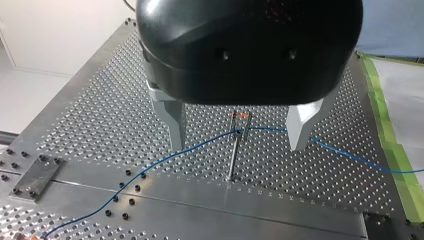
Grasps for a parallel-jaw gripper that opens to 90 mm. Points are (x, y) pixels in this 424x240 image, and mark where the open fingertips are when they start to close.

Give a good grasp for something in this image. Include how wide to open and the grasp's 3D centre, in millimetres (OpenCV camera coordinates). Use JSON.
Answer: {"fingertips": [[226, 138], [246, 146]], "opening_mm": 38, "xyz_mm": [37, 23, 530]}

